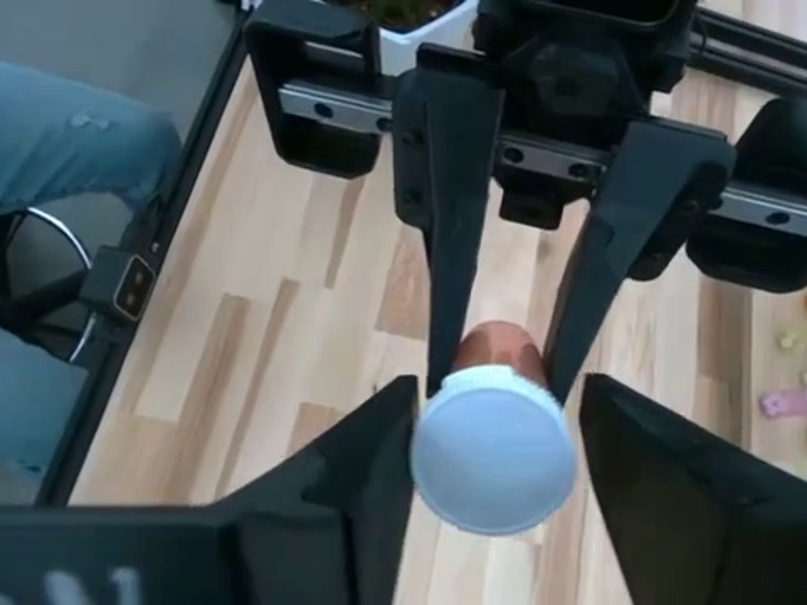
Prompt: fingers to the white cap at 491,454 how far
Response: The fingertips are 0.021 metres from the white cap at 491,454.

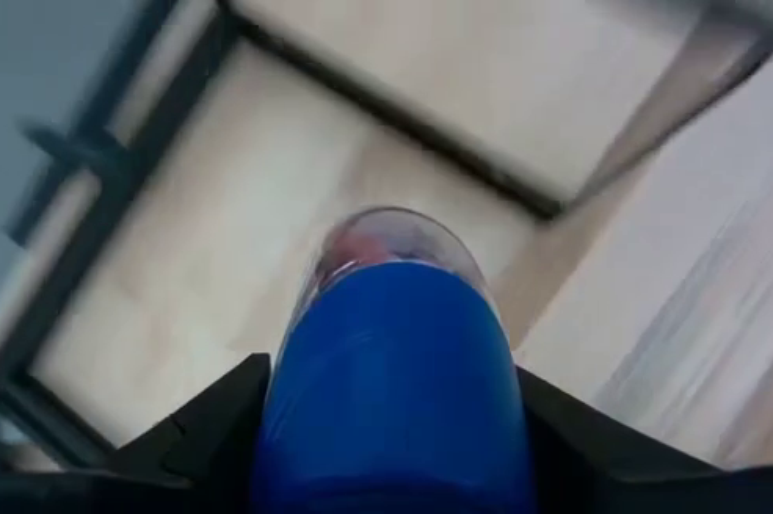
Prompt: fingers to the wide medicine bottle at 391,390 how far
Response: The fingertips are 0.039 metres from the wide medicine bottle at 391,390.

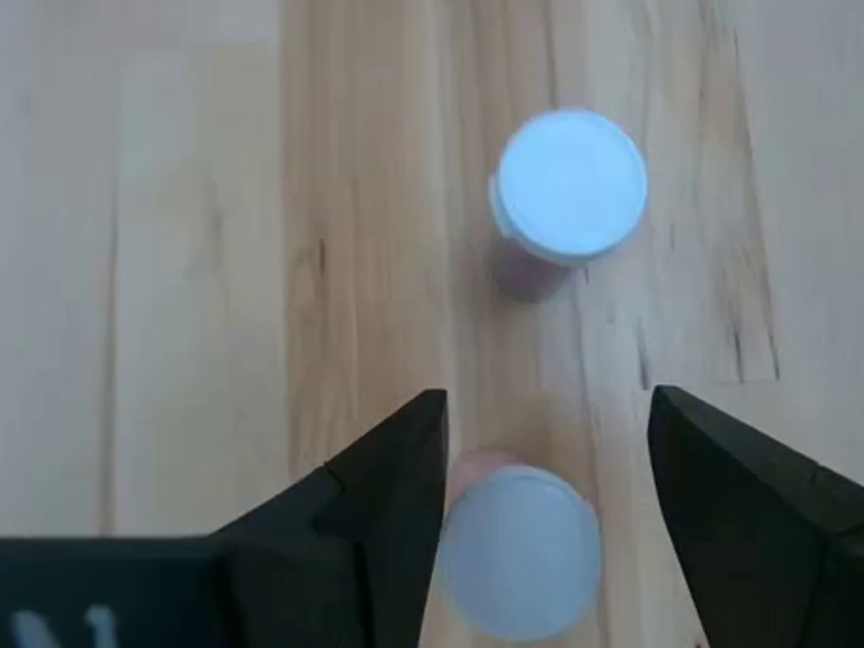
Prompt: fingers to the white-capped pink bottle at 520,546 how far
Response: The fingertips are 0.023 metres from the white-capped pink bottle at 520,546.

